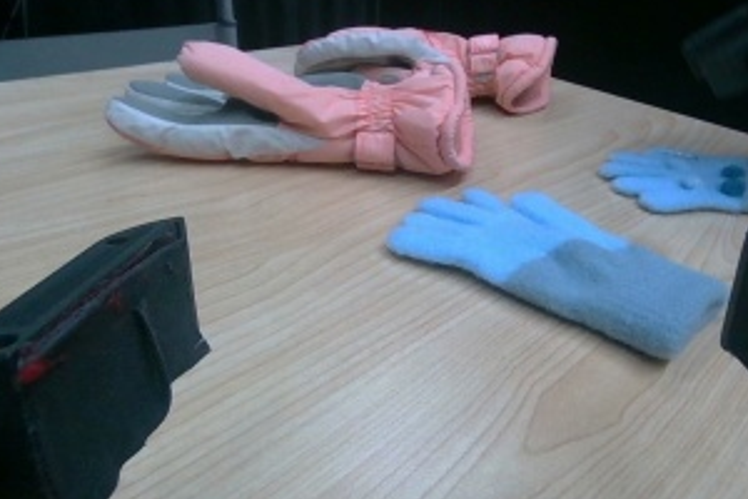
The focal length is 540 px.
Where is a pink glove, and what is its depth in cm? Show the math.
Pixel: (387, 123)
Endpoints: (108, 107), (469, 107)
Size in the image = 469 - 108 = 361 px
Physical size ≈ 19.8 cm
Depth = focal length · physical size / size in the image = 540 · 19.8 / 361 = 29.6 cm
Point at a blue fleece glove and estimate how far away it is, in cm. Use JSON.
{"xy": [679, 180], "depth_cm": 31.8}
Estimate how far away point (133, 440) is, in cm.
7.5
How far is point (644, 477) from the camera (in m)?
0.150
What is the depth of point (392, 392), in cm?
17.2
